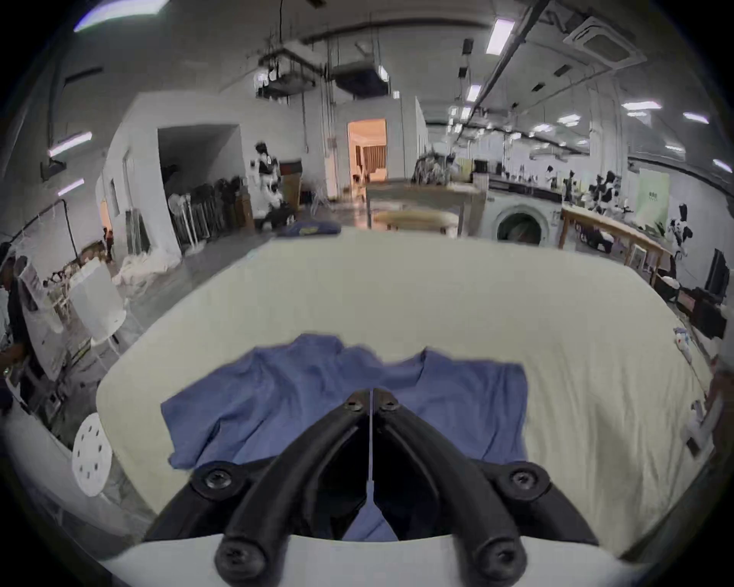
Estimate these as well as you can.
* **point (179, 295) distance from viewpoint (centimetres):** 187.7
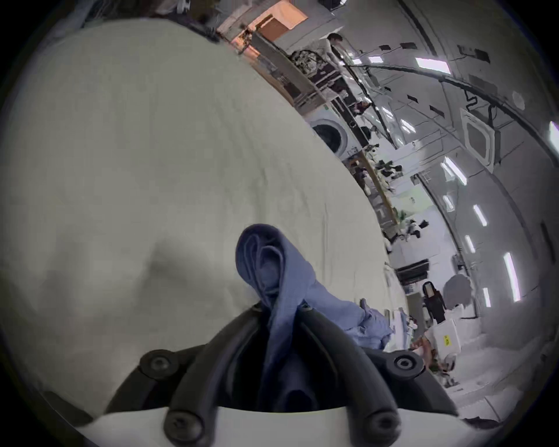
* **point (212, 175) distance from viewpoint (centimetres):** 21.5
